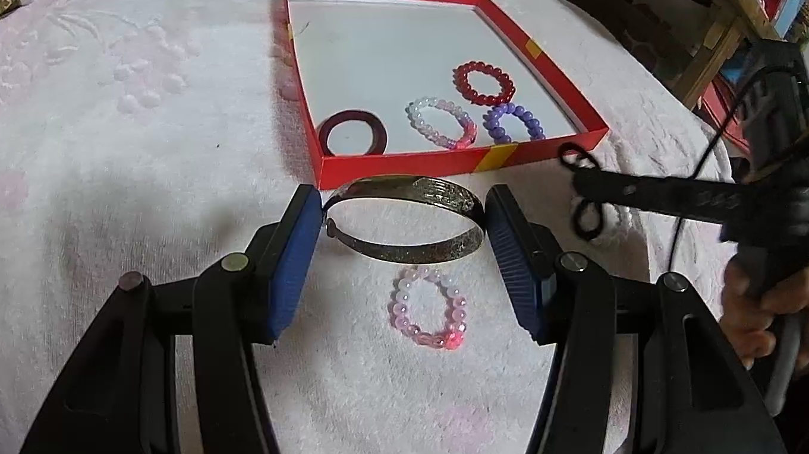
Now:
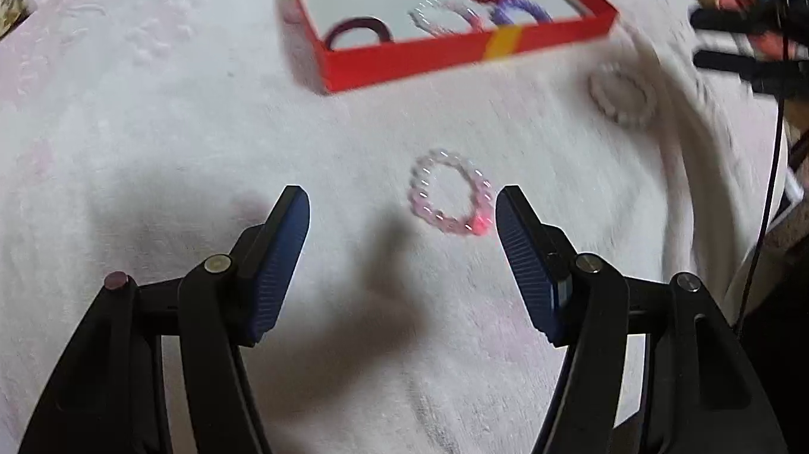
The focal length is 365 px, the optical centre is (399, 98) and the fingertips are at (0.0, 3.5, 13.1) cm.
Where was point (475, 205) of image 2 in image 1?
[450, 321]
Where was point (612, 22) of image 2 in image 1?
[601, 138]
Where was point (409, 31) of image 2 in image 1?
[404, 132]
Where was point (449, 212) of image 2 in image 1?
[424, 326]
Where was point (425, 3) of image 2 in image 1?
[422, 100]
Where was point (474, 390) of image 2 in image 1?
out of view
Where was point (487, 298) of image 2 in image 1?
[452, 403]
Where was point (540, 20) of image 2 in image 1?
[532, 131]
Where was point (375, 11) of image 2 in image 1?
[372, 103]
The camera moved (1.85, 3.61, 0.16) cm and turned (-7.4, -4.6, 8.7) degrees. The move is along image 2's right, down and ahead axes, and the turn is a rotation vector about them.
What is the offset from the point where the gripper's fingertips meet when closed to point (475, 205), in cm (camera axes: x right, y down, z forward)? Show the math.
Match in image 1: (450, 321)
Lens distortion: too large to triangulate
Depth ≈ 17.9 cm
Right of the camera ≈ 3.9 cm
Down from the camera ≈ 5.5 cm
Offset = (right, down, depth) - fingertips = (3.9, 5.5, 17.9) - (0.0, 3.5, 13.1) = (3.9, 2.0, 4.8) cm
Between the fingers? no
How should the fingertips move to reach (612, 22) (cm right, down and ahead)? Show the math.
Match in image 1: (601, 138)
Lens distortion: too large to triangulate
Depth ≈ 28.6 cm
Right of the camera ≈ 19.4 cm
Down from the camera ≈ -6.9 cm
Offset = (right, down, depth) - fingertips = (19.4, -6.9, 28.6) - (0.0, 3.5, 13.1) = (19.4, -10.4, 15.5) cm
Between the fingers? no
